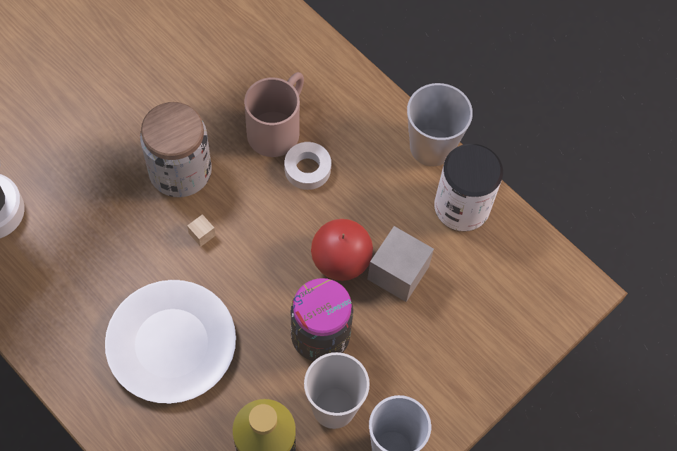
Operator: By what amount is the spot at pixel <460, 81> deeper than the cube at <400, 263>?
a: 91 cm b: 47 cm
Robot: a
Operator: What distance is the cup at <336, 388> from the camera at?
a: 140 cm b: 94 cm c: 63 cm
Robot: a
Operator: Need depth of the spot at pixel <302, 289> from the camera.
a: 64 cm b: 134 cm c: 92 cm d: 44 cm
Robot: b
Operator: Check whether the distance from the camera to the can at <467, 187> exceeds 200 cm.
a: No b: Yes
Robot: a
